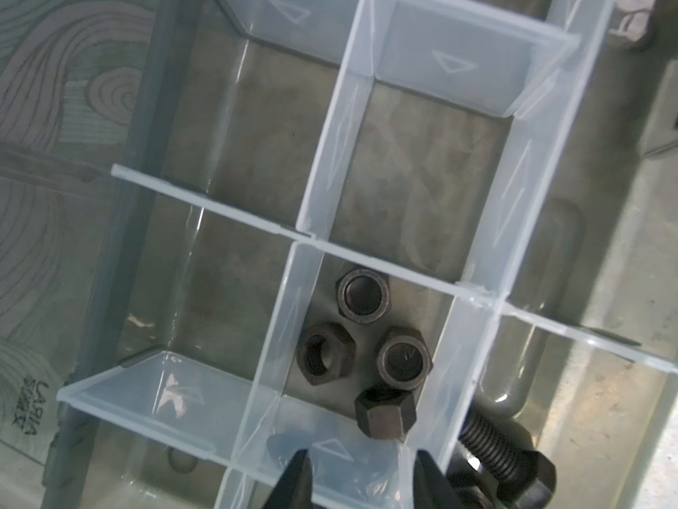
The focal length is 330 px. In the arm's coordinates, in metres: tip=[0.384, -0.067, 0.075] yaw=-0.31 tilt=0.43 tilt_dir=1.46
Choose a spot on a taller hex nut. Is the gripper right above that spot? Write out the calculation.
Taller hex nut: at (326, 344)
Where the gripper would land: (374, 392)
Gap right in the image: about -0.022 m
Gap up in the image: about 0.017 m
Image right, in the arm's axes = (cos(yaw), sin(yaw)) = (cos(-0.31), sin(-0.31)) = (0.952, -0.305)
Image up, in the arm's axes = (-sin(yaw), cos(yaw)) = (0.305, 0.952)
Move = gap right * image right + gap up * image up = -0.022 * (0.952, -0.305) + 0.017 * (0.305, 0.952) = (-0.016, 0.023) m
Goal = tip + move = (0.384, -0.067) + (-0.016, 0.023) = (0.368, -0.044) m
Length of the move = sqrt((-0.016)^2 + 0.023^2) = 0.028 m
Lined up (within 0.02 m)? 0.028 >= 0.02, so no
